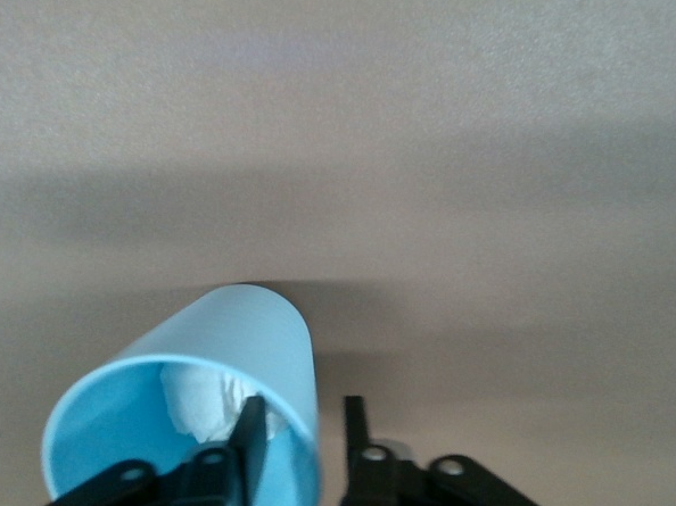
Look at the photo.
Question: How far away does point (670, 247) sit from the point where this was shot (cm)? Tell me briefly.
Answer: By my estimate, point (670, 247) is 18.2 centimeters from the camera.

Question: How far away does point (174, 247) sit from the point where this was shot (cm)? Tell me briefly.
Answer: By my estimate, point (174, 247) is 18.6 centimeters from the camera.

Question: How far away does point (228, 75) sit from the point where this was shot (cm)? Tell me briefly.
Answer: By my estimate, point (228, 75) is 16.7 centimeters from the camera.

Question: How far away does point (651, 144) sit from the point where this was shot (cm)? Tell me briefly.
Answer: By my estimate, point (651, 144) is 17.0 centimeters from the camera.

Question: How far away does point (538, 242) sit from the point where this was shot (cm)? Tell me briefly.
Answer: By my estimate, point (538, 242) is 18.2 centimeters from the camera.

Question: How far away does point (518, 68) sit from the point where this was shot (cm)? Tell me briefly.
Answer: By my estimate, point (518, 68) is 16.4 centimeters from the camera.

